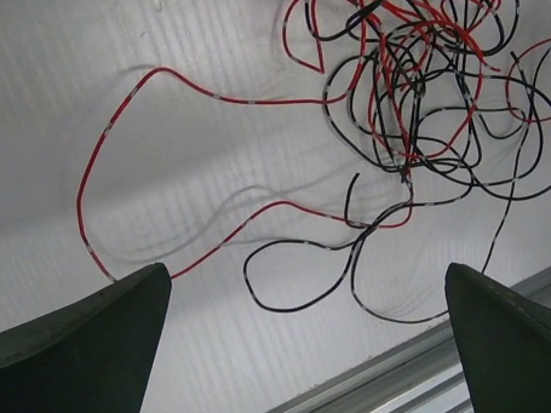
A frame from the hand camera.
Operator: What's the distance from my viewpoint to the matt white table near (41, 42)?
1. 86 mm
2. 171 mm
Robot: 2.
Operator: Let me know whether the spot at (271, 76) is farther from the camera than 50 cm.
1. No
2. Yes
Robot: 1.
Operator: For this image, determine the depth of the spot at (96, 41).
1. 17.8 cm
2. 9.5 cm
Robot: 1.
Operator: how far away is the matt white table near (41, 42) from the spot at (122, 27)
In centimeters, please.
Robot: 2.8 cm
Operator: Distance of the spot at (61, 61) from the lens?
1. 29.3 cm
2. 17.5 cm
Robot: 2.
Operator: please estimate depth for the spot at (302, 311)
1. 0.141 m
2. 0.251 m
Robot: 2.
